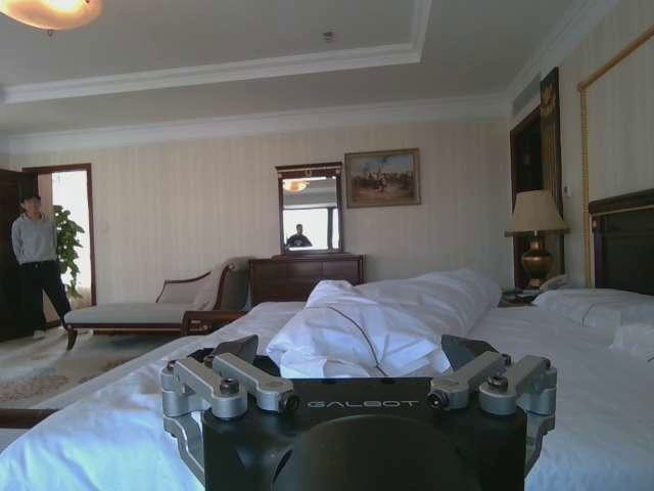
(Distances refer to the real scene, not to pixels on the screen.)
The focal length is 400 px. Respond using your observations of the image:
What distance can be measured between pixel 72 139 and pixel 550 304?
17.699 feet

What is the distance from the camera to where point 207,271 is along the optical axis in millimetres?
4678

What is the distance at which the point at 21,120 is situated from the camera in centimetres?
438.4

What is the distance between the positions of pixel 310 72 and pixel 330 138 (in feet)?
3.44

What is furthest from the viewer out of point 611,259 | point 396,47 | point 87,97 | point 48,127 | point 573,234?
point 48,127

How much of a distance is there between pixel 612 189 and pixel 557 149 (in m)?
0.81

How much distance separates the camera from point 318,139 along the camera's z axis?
447.2 cm

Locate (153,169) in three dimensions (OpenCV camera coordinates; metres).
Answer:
(-2.073, -0.964, 4.754)

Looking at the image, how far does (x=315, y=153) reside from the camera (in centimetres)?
448.1

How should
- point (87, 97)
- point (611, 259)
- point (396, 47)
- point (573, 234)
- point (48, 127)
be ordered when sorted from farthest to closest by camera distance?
point (48, 127) > point (87, 97) > point (396, 47) > point (573, 234) > point (611, 259)

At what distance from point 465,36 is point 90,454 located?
332.3 cm

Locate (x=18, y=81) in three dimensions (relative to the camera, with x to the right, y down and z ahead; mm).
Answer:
(-2856, -1560, 3683)

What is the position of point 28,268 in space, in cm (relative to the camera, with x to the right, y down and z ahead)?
(-352.2, 21.1, 467.5)

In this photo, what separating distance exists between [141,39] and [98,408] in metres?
3.02

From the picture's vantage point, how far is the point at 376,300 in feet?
4.93

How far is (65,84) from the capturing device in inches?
147.89

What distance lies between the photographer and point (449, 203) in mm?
4279

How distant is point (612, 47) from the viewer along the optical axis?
229.0 centimetres

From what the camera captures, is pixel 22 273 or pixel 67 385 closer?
pixel 67 385

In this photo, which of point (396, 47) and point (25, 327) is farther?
point (25, 327)

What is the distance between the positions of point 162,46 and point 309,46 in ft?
3.80

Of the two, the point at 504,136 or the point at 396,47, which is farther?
the point at 504,136

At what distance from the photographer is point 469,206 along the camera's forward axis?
4250mm
